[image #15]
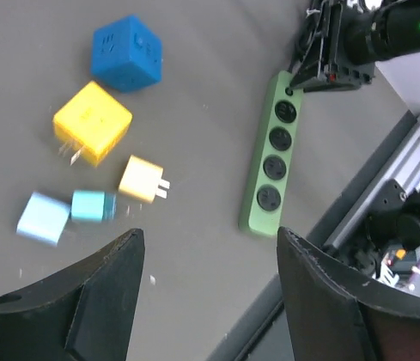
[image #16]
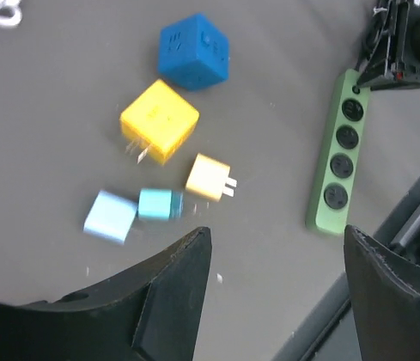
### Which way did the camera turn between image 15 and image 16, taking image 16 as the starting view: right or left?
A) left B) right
B)

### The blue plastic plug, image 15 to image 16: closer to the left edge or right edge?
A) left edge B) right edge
B)

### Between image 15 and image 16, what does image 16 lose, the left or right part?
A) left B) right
B)

